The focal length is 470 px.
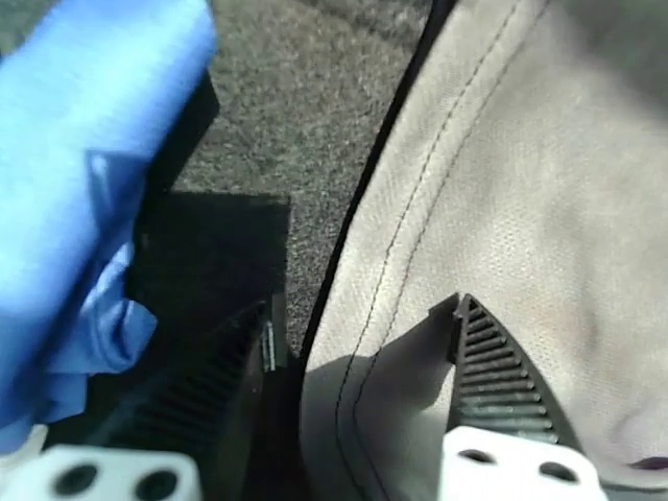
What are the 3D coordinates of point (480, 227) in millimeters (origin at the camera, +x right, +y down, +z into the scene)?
(41, -6, 132)

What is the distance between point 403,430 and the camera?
0.14 metres

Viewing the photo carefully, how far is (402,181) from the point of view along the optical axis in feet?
0.39

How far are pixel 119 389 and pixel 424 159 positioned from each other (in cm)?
10.9

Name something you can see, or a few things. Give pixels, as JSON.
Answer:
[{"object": "blue cloth", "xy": [94, 176]}]

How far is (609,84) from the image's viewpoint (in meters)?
0.13

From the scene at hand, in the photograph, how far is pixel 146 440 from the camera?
0.08m

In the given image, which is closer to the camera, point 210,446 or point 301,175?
point 210,446

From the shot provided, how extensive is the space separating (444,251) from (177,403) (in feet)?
0.25

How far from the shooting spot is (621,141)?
0.427 feet

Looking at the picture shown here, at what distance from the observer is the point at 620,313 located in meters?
0.14

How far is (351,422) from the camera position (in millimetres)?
136

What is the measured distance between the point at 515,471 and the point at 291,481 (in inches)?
3.62

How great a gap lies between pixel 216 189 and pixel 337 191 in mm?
33

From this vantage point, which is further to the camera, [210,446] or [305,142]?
[305,142]

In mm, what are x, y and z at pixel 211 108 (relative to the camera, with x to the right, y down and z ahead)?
(-31, -36, 120)

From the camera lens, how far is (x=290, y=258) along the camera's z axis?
5.28 inches
